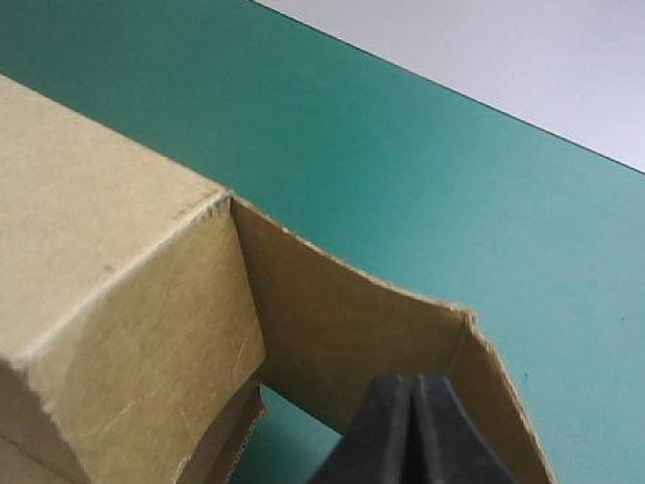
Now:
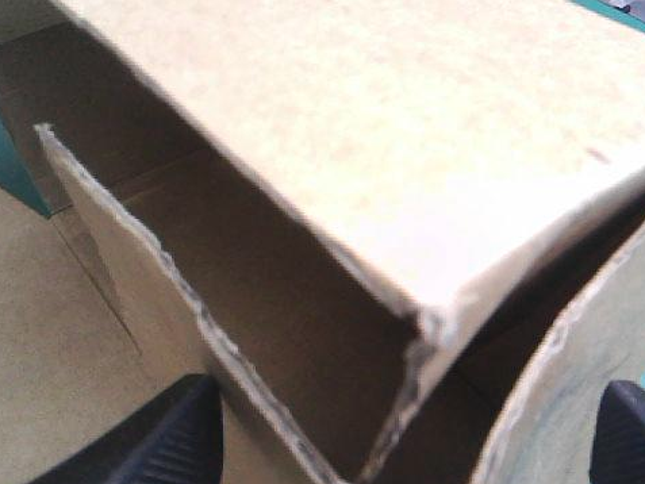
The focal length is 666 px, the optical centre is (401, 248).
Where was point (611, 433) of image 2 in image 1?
on the gripper
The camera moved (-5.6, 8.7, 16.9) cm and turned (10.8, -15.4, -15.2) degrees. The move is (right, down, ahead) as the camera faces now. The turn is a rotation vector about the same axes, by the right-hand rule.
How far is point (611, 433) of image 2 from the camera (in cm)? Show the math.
Match in image 1: it moves with the camera, so can't triangulate
Depth ≈ 11.1 cm
